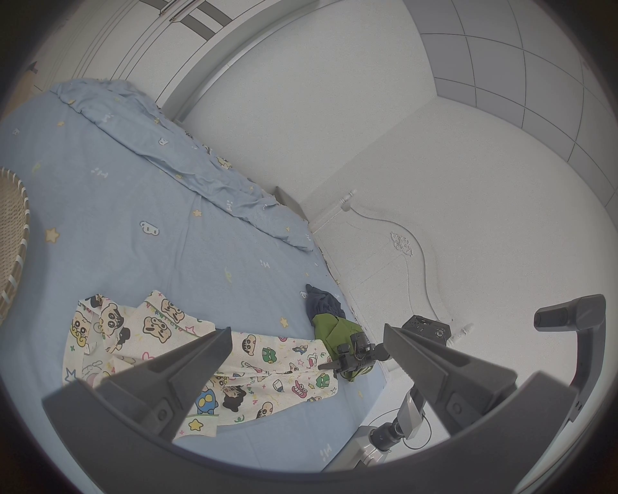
Prompt: From this vantage point, how far off is the spot at (363,278)?
A) 249.1 cm
B) 170.5 cm
C) 116.7 cm
D) 363.9 cm
Response: C

Prompt: In this picture, how far from the camera is the spot at (326,118)?
A) 16.8 cm
B) 142.1 cm
C) 69.8 cm
D) 34.3 cm
Response: B

Prompt: Give the range difference of the spot at (181,164) relative to the spot at (319,394).
A) 1.1 cm
B) 5.1 cm
C) 2.4 cm
D) 11.1 cm
Response: D

Prompt: what is distance of the spot at (282,161) to the camera
A) 91.0 cm
B) 162.2 cm
C) 51.0 cm
D) 289.3 cm
Response: B

Prompt: Is the spot at (349,207) more remote from the camera than the spot at (408,381)?
A) Yes
B) No
Response: A

